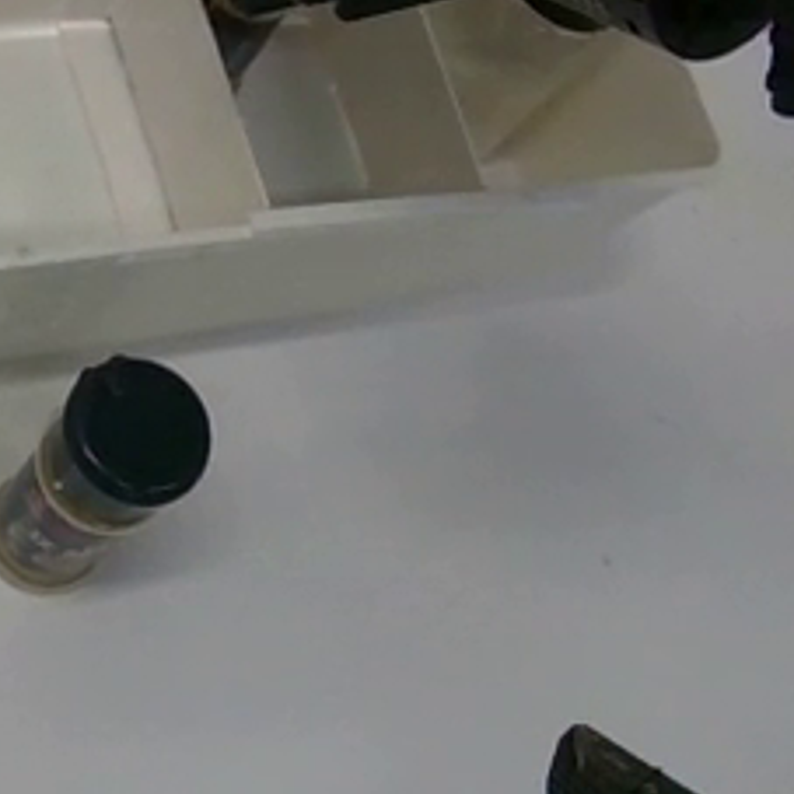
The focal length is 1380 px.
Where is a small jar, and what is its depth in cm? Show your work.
Position in the image: (120, 452)
Edges: (42, 442), (150, 519)
Size in pixels = √((150 - 42)² + (519 - 442)²) = 133 px
True size ≈ 3.5 cm
Distance = focal length · true size / size in pixels = 1380 · 3.5 / 133 = 36.3 cm
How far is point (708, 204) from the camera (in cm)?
60.9
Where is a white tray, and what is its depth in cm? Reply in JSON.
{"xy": [82, 194], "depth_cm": 49.0}
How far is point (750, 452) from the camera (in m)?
0.58
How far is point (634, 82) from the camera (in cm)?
51.0
